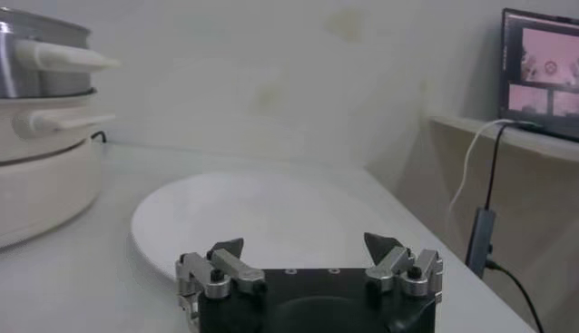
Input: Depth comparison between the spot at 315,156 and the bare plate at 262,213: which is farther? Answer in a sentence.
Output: The more distant is the spot at 315,156.
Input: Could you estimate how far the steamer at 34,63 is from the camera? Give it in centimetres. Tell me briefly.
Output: Approximately 27.0 centimeters.
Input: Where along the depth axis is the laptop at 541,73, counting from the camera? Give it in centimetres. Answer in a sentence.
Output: It's roughly 69.3 centimeters from the lens.
